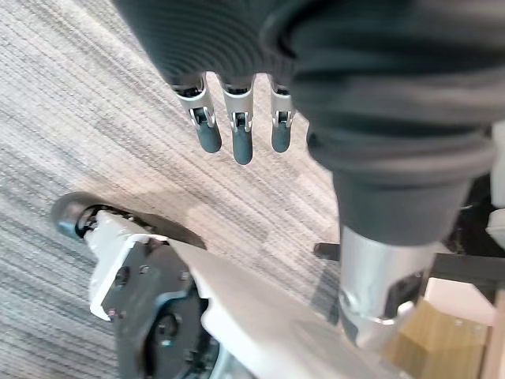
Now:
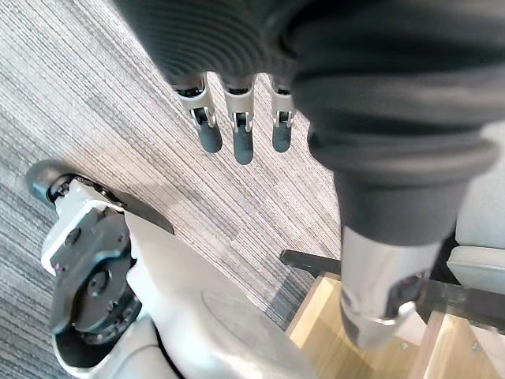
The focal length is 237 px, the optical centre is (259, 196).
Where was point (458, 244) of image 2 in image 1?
[495, 208]
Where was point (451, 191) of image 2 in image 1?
on the gripper
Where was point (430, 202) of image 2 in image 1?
on the gripper
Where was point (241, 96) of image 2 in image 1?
on the gripper
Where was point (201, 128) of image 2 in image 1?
on the gripper
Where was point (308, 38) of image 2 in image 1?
on the gripper
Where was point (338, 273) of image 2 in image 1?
hidden
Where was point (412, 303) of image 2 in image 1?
on the gripper
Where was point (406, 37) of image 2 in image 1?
on the gripper
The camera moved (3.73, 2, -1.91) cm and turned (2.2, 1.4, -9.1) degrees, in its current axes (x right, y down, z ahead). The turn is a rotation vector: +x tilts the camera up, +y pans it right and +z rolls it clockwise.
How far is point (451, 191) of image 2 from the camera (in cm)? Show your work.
Same point in image 1: it moves with the camera, so can't triangulate
Estimated depth ≈ 4.5 cm
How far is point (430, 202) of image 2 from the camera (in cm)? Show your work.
Same point in image 1: it moves with the camera, so can't triangulate
Estimated depth ≈ 4.6 cm
